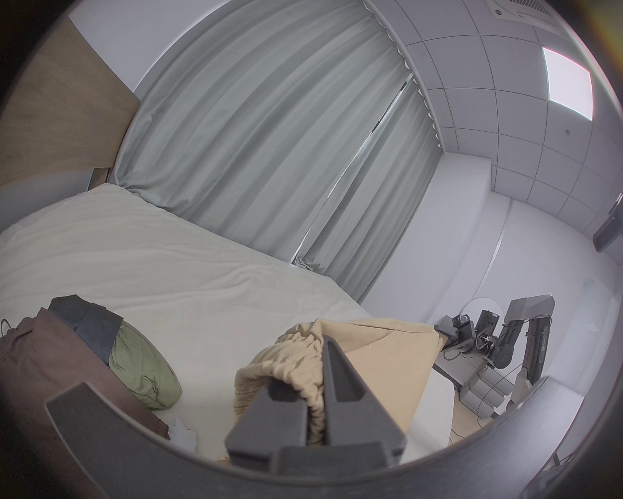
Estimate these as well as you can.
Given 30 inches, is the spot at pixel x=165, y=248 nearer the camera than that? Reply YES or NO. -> YES
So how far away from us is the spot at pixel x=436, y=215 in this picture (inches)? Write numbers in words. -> Seventy-seven inches
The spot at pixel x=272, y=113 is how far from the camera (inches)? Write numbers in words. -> Thirty-six inches
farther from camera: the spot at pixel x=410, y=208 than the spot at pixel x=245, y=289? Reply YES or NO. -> YES
